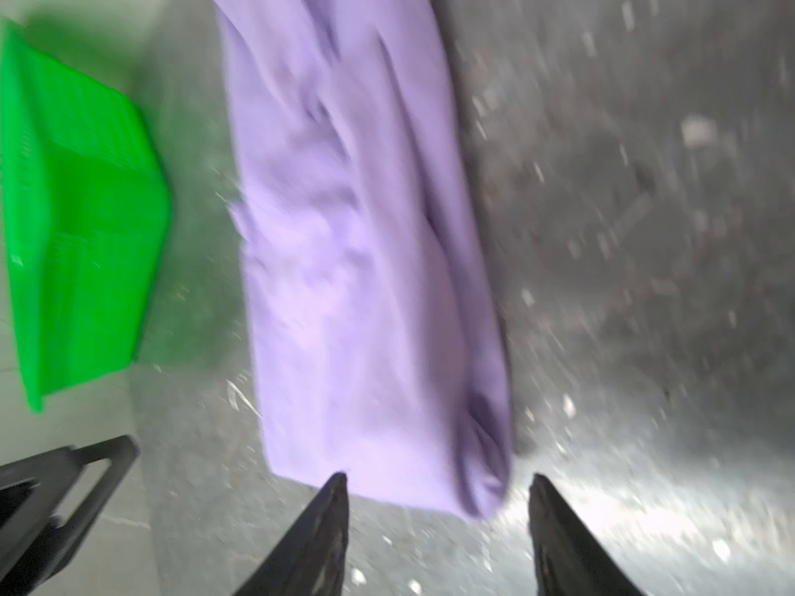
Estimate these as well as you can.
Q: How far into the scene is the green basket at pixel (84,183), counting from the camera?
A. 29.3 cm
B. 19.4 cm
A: A
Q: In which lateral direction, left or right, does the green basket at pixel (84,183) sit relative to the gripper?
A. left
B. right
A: A
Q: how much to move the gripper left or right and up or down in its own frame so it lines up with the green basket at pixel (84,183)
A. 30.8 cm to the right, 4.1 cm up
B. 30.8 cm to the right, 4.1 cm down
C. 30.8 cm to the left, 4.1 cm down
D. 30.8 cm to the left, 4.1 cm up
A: D
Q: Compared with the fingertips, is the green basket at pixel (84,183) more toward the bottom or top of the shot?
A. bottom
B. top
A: B
